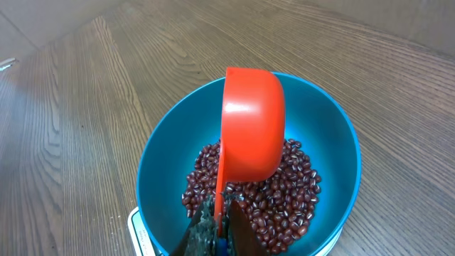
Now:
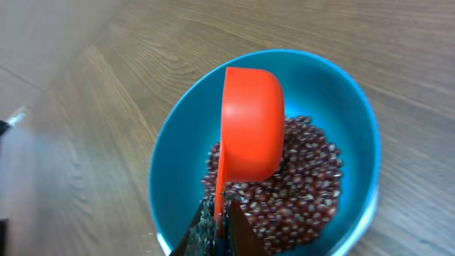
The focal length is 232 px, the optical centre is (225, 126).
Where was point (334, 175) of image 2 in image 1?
[311, 199]
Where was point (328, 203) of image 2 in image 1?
[300, 223]
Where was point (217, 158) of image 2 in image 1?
[206, 158]
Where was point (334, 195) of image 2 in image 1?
[307, 217]
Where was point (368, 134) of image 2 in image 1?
[351, 168]
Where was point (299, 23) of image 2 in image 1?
[308, 55]
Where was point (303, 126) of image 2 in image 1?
[293, 149]
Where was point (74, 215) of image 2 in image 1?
[41, 181]
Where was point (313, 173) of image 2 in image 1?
[292, 194]
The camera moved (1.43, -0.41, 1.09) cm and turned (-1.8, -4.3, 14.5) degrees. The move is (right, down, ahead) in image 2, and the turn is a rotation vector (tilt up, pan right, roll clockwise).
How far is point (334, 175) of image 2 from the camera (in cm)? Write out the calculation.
Same point in image 1: (311, 199)
Lens distortion: small
With the camera's turn undone = (311, 199) rotated by (1.8, 4.3, -14.5) degrees = (346, 167)
Parallax in x = 346 - 334 = 12 px
Pixels from centre = 346 - 225 = 121 px
Depth = (focal length * move right - pixels from centre * move ahead) / parallax = (232 * 1.43 - 121 * 1.09) / 12 = (331.76 - 131.89) / 12 = 199.87 / 12 = 16.7 cm
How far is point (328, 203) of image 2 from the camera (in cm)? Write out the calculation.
Same point in image 1: (300, 223)
Lens distortion: small
With the camera's turn undone = (300, 223) rotated by (1.8, 4.3, -14.5) degrees = (340, 193)
Parallax in x = 340 - 328 = 12 px
Pixels from centre = 340 - 225 = 115 px
Depth = (focal length * move right - pixels from centre * move ahead) / parallax = (232 * 1.43 - 115 * 1.09) / 12 = (331.76 - 125.35) / 12 = 206.41 / 12 = 17.2 cm
